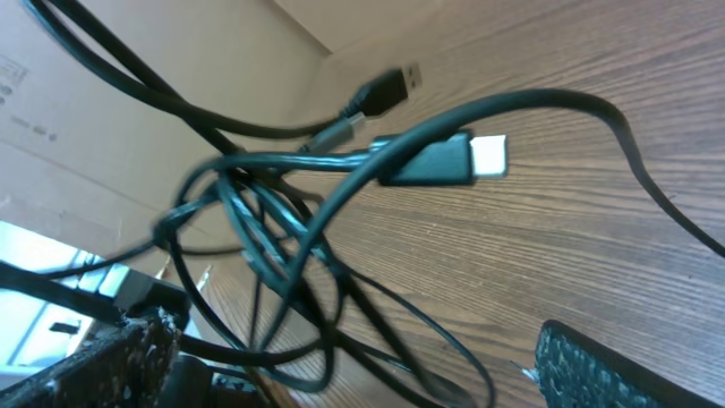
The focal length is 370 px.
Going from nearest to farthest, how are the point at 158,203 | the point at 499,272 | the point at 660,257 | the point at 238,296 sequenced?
the point at 660,257
the point at 499,272
the point at 238,296
the point at 158,203

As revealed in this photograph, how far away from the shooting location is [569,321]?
0.887 ft

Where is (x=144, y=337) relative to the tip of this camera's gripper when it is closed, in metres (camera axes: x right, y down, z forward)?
(-0.047, -0.005, -0.014)

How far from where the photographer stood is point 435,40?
0.621 metres

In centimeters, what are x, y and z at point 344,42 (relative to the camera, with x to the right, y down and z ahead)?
(-3.7, -41.2, 95.0)

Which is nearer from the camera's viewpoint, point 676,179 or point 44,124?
point 676,179

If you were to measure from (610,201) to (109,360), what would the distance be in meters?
0.331

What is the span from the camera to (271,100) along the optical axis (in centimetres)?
99.6

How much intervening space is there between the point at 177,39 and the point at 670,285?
0.998m

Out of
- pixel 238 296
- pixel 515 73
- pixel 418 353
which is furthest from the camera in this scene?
pixel 238 296

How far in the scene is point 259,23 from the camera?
95.4 cm

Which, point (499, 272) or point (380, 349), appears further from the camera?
point (380, 349)

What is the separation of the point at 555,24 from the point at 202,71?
0.787 meters

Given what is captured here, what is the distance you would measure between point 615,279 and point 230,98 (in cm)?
91.2

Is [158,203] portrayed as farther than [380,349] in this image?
Yes

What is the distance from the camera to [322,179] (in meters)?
0.692

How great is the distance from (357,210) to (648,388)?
19.50 inches

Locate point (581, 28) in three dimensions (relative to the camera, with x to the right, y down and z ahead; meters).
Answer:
(0.240, -0.186, 0.393)

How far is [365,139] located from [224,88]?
0.493m

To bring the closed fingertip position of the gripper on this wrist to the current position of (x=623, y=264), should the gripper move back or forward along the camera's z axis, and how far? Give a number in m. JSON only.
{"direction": "forward", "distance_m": 0.166}

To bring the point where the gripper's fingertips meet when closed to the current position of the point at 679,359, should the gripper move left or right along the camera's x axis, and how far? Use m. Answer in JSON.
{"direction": "right", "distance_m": 0.191}

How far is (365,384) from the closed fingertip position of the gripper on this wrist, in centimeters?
32.9

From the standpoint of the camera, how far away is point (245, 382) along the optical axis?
0.497m

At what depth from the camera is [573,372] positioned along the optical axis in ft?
0.262

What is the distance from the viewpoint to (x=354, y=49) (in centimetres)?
91.0

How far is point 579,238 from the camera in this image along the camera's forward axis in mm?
292

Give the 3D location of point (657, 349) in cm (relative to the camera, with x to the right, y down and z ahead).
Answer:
(18.5, 9.2, 22.6)
